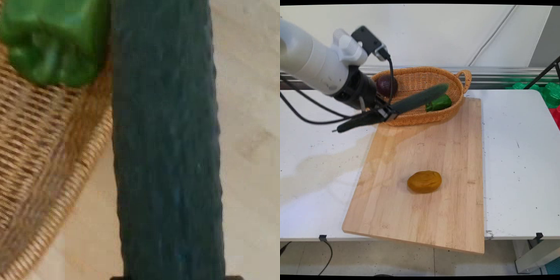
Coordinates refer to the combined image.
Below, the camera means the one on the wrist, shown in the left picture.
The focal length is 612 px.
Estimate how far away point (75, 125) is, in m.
0.402
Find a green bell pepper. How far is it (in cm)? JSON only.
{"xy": [56, 20], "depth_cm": 35.8}
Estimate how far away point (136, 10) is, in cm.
17.3
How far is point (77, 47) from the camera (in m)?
0.370
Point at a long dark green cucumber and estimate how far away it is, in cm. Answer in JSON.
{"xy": [165, 156], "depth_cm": 16.6}
